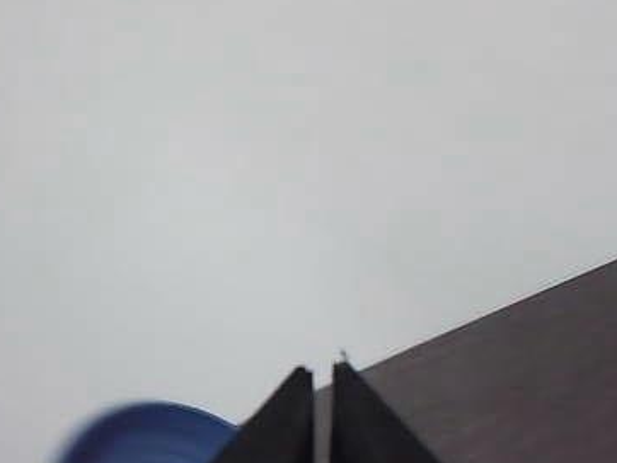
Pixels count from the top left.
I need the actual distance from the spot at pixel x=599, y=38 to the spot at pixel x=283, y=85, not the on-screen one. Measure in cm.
29.8 cm
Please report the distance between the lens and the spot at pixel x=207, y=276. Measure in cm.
83.6 cm
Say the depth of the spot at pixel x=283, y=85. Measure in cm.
76.3 cm
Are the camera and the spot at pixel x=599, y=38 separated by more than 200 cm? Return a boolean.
false
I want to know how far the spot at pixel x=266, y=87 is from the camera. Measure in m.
0.767 m
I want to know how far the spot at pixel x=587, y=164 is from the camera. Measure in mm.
719 mm
